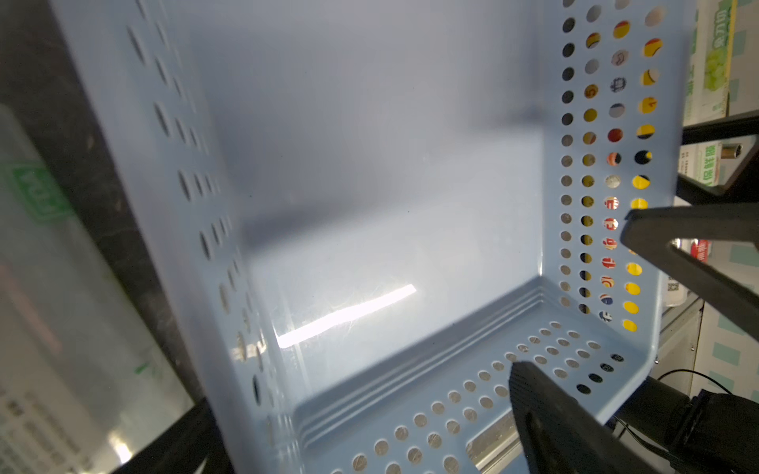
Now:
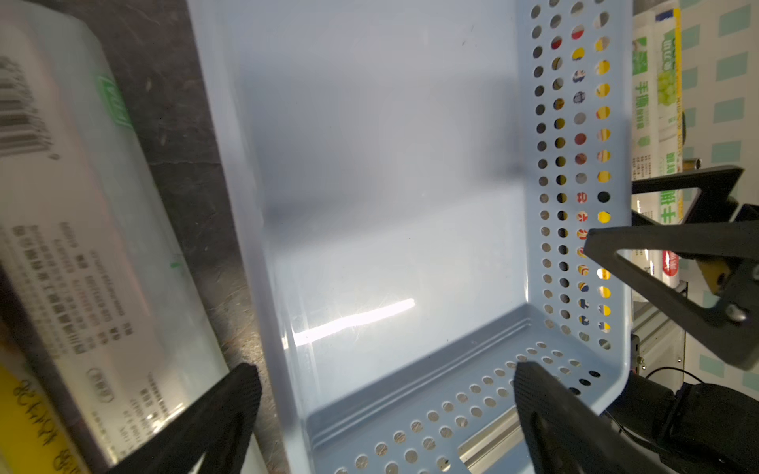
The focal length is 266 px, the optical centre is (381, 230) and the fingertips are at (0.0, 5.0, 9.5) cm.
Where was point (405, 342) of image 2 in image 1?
[406, 332]
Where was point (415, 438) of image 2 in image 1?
[419, 434]
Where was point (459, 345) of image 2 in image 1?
[464, 326]
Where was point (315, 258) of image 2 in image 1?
[299, 254]
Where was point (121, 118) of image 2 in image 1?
[48, 210]
